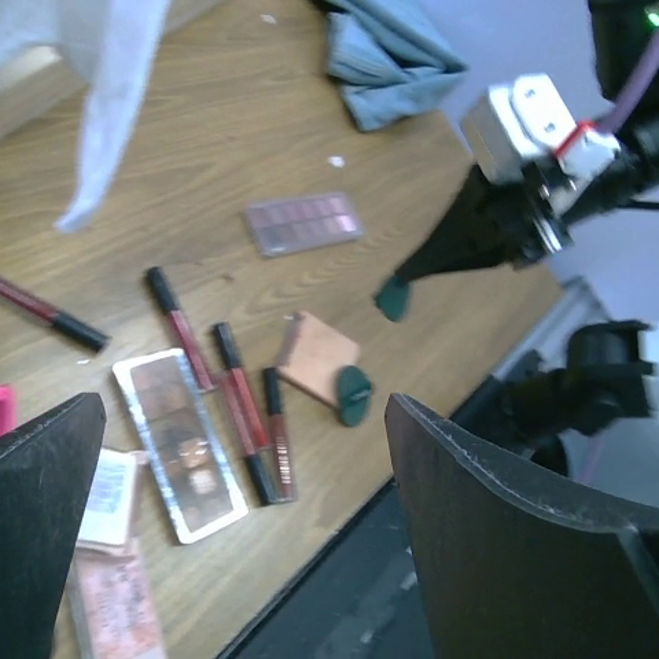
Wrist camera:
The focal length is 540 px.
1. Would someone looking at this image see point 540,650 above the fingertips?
no
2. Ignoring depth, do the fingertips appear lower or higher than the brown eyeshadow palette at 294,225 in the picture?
lower
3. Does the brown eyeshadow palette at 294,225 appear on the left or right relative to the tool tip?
right
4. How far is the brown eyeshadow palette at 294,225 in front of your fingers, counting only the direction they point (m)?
0.327 metres
